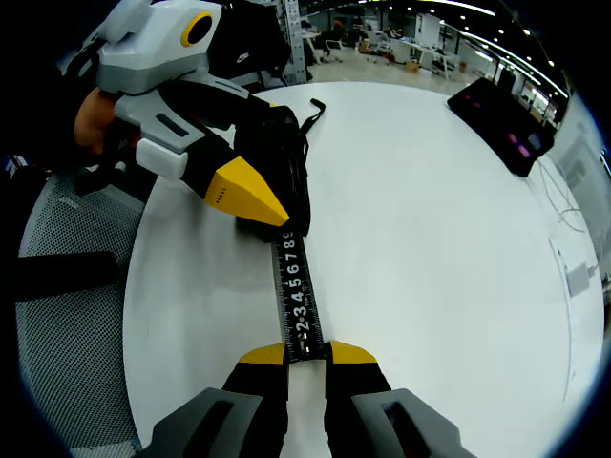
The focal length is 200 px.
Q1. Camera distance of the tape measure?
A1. I'd say 114 millimetres.

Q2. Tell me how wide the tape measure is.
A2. 22 millimetres

